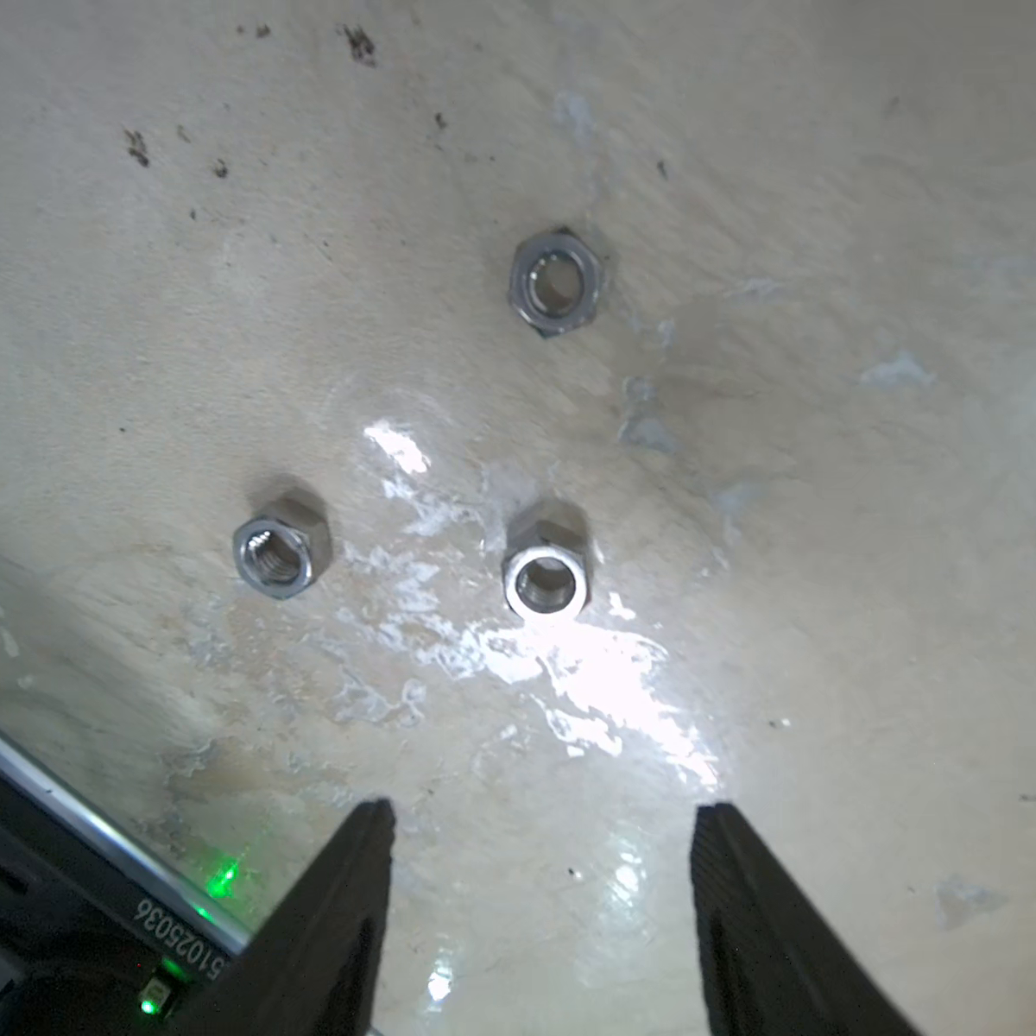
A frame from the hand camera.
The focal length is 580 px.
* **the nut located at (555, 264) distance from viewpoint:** 4.3 inches
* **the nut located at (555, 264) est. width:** 0.7 inches
